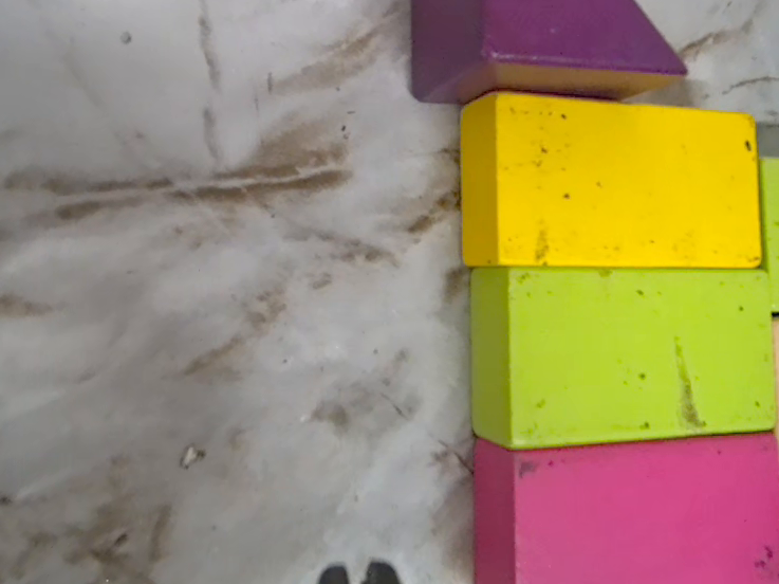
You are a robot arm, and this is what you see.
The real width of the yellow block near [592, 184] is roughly 0.03 metres.
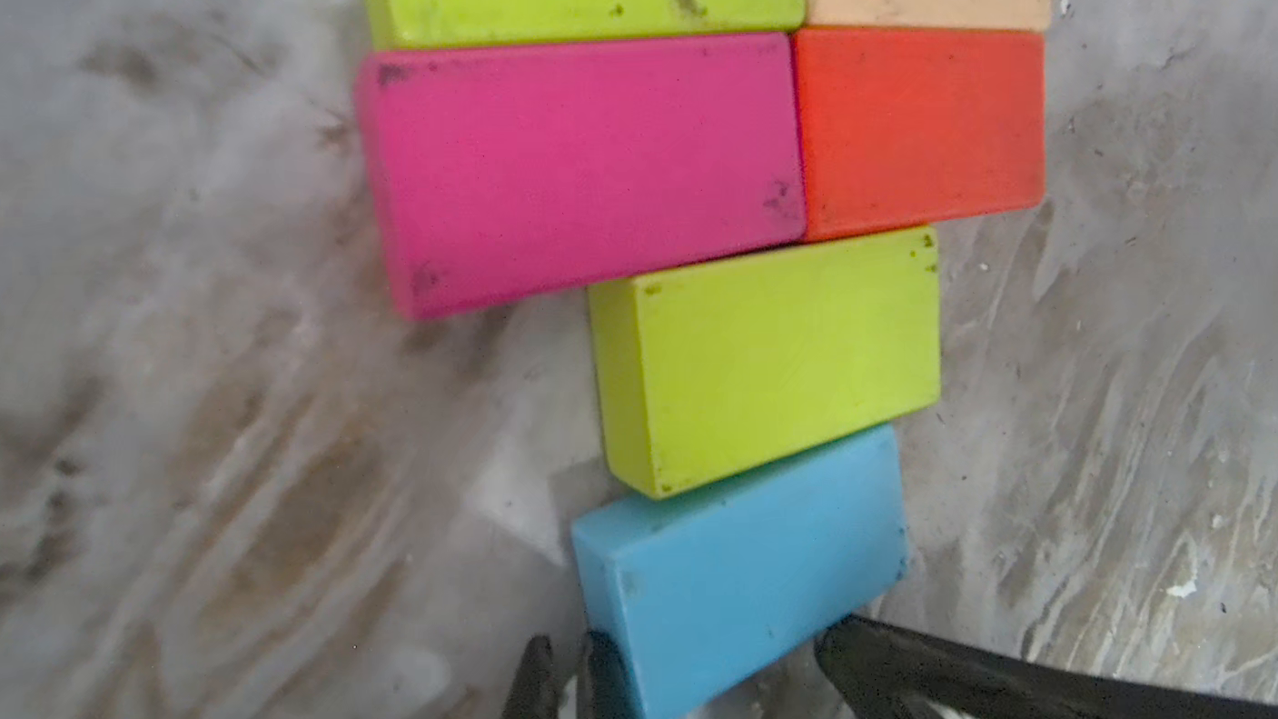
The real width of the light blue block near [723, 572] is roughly 0.03 metres.
